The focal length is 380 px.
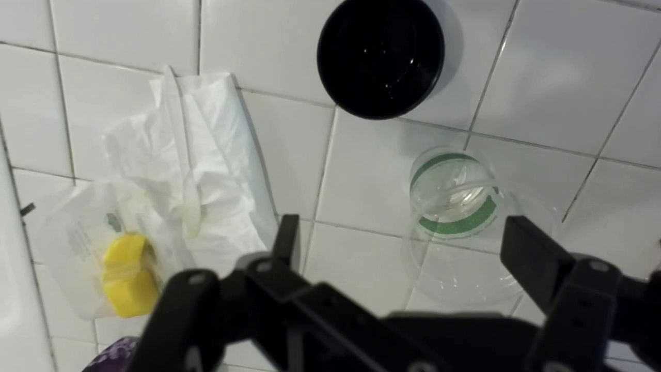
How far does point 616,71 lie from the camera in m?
0.287

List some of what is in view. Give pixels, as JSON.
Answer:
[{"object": "clear wrapper", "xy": [78, 227]}]

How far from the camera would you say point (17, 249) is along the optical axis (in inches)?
15.28

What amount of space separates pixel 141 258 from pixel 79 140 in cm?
11.9

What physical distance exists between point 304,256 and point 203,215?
10.5 centimetres

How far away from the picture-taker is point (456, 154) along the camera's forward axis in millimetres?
318

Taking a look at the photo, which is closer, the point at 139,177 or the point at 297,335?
the point at 297,335

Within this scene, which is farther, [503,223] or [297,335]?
[503,223]

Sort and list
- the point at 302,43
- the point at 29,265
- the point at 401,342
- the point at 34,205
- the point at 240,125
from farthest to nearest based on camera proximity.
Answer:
1. the point at 29,265
2. the point at 34,205
3. the point at 240,125
4. the point at 302,43
5. the point at 401,342

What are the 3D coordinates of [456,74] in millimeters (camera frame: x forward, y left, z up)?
(292, -96, 87)

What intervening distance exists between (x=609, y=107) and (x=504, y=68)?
92 mm

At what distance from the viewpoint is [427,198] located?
33.3 cm

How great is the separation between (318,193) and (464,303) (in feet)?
0.653

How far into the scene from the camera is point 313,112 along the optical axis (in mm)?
311

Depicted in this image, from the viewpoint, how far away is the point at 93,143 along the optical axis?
1.090 ft

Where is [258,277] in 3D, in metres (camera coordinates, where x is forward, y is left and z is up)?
(0.110, 0.021, -0.026)

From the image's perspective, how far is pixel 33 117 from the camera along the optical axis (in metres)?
0.323

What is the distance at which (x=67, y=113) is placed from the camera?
0.321 meters
